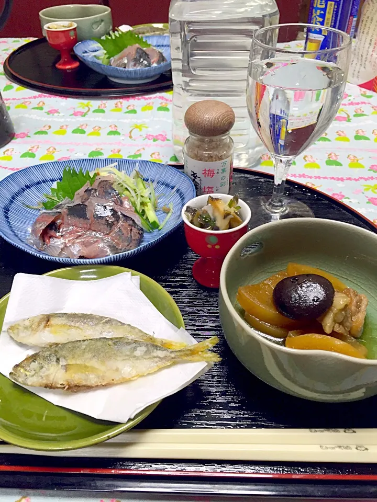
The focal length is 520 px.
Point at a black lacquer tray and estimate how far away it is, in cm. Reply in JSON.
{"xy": [71, 82], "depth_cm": 70.5}
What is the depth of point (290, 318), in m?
0.329
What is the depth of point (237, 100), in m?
0.580
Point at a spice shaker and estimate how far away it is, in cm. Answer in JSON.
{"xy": [209, 146], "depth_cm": 44.9}
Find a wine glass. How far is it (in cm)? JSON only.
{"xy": [294, 100], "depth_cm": 41.4}
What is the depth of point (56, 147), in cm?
58.7
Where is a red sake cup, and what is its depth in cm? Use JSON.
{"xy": [212, 241], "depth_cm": 37.8}
